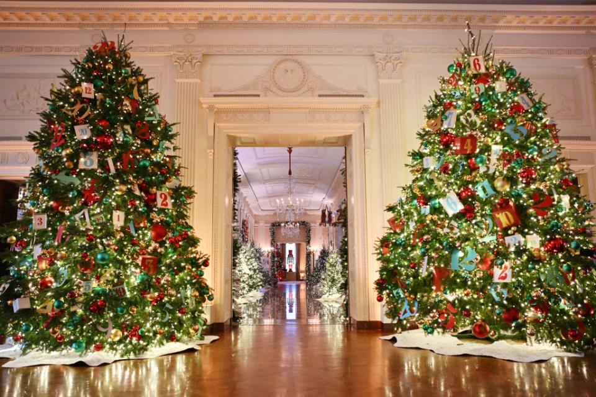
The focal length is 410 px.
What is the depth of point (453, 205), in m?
4.449
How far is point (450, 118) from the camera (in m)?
4.730
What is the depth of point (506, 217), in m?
4.176
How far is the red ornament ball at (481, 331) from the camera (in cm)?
425.8
